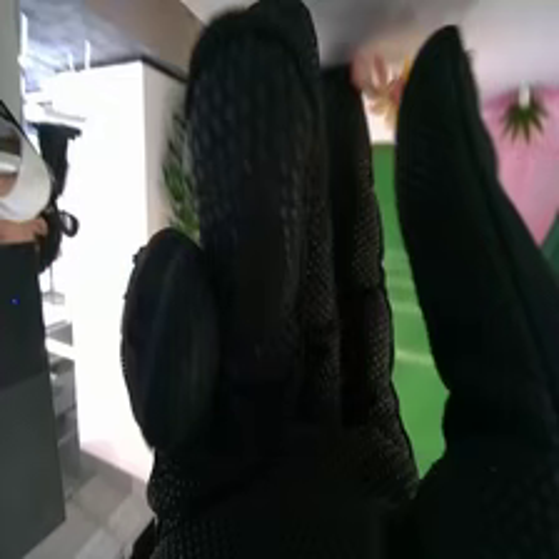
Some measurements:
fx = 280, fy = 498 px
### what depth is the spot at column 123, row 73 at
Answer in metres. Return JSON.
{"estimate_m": 2.654}

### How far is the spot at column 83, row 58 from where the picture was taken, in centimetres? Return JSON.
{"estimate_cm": 258.3}

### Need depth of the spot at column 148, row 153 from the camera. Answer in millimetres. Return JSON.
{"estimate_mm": 2716}

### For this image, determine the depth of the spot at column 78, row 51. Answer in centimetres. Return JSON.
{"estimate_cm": 248.2}

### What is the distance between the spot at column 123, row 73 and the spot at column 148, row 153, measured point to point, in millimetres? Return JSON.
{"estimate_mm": 469}

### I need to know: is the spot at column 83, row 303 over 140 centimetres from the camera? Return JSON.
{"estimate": true}

